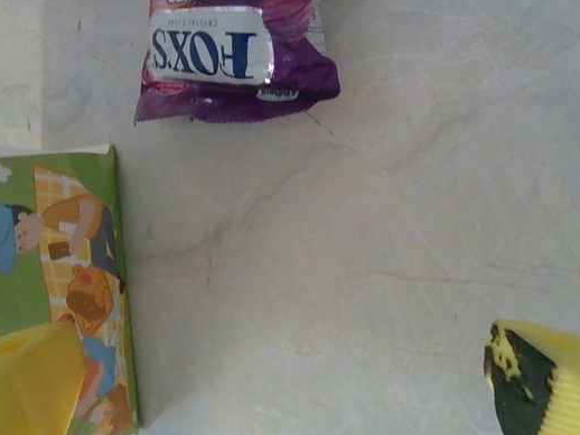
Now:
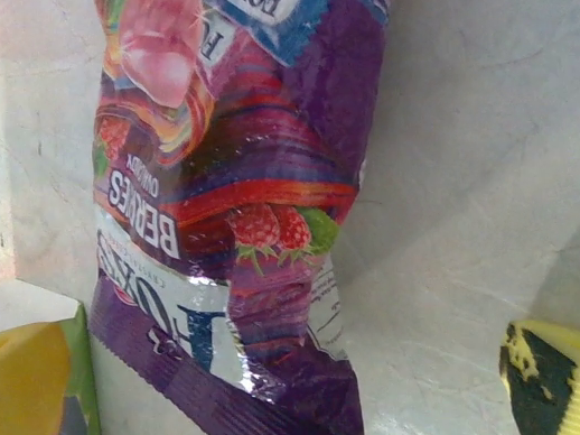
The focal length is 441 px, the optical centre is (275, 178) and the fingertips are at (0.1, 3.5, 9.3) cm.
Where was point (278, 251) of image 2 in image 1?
out of view
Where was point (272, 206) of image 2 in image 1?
out of view
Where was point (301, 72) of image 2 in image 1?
out of view
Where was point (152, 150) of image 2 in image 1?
out of view
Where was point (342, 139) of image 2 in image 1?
out of view
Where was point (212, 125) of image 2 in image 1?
out of view
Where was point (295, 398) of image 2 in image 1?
[300, 74]
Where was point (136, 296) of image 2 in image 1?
[186, 60]
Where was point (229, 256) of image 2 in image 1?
out of view
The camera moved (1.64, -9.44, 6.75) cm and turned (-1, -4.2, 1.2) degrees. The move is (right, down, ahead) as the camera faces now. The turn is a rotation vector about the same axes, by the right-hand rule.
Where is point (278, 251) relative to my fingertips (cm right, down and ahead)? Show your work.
In image 1: out of view, so can't triangulate
Depth by eye ≈ 9.4 cm
Right of the camera = (x − centre x) × depth ÷ focal length = (278 − 275) × 9.4 ÷ 441 = 0.1 cm
Down from the camera = (y − centre y) × depth ÷ focal length = (251 − 178) × 9.4 ÷ 441 = 1.6 cm
Offset = (right, down, depth) − fingertips = (0.1, 1.6, 9.4) − (0.1, 3.5, 9.3) = (0.0, -1.9, 0.1) cm
Between the fingers? maybe
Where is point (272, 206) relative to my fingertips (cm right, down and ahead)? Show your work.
In image 1: out of view, so can't triangulate
Depth by eye ≈ 9.1 cm
Right of the camera = (x − centre x) × depth ÷ focal length = (272 − 275) × 9.1 ÷ 441 = -0.1 cm
Down from the camera = (y − centre y) × depth ÷ focal length = (206 − 178) × 9.1 ÷ 441 = 0.6 cm
Offset = (right, down, depth) − fingertips = (-0.1, 0.6, 9.1) − (0.1, 3.5, 9.3) = (-0.2, -2.9, -0.2) cm
Between the fingers? no
